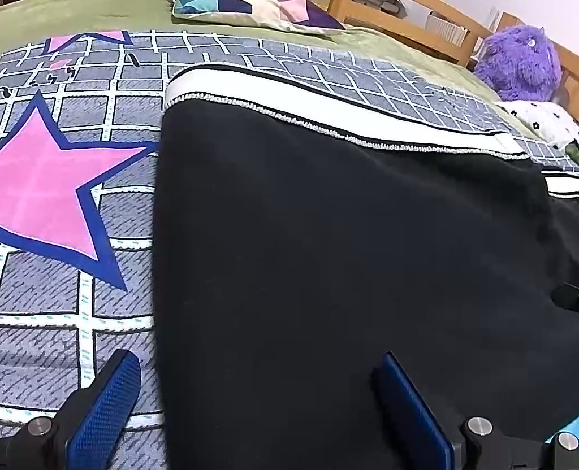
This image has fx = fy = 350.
### What's the camera's distance to the spot at pixel <432, 16>?
Approximately 1.458 m.

### So how far away from us is the spot at pixel <72, 169> in this picture?
It's 0.166 m away.

### Is the spot at pixel <518, 158> farther from the camera than the spot at pixel <349, 250>, or is it the other way around?
I think the spot at pixel <518, 158>.

### What is the Euclidean distance between the spot at pixel <344, 11> and the spot at pixel <349, 250>?
Around 1.124 m.

### How far from the camera would you say the spot at pixel <344, 11> is?
The spot at pixel <344, 11> sits about 0.970 m away.

### Along the viewing direction, how far away is the spot at pixel <69, 157>?
0.173 m or so.

